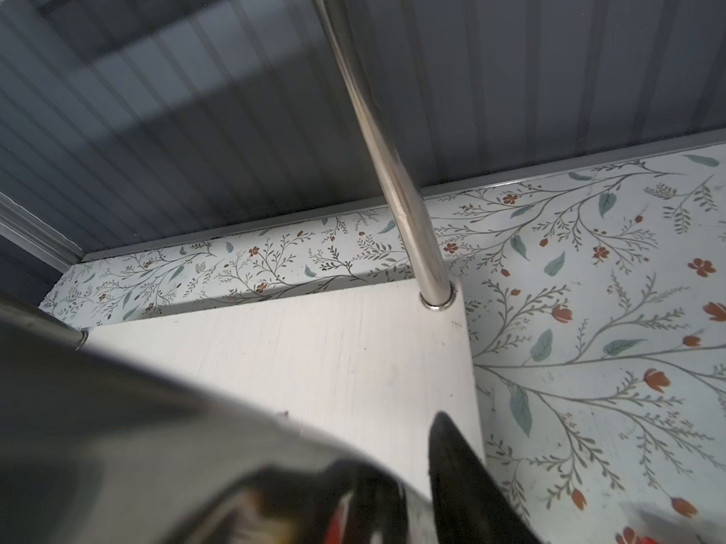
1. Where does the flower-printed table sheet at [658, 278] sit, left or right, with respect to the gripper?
right
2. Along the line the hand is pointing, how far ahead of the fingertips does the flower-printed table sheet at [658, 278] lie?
17.9cm
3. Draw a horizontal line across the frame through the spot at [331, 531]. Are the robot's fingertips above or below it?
above
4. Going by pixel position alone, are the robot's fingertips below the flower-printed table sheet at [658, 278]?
yes
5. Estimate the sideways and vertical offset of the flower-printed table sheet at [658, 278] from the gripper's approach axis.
right 26.4cm and down 6.9cm
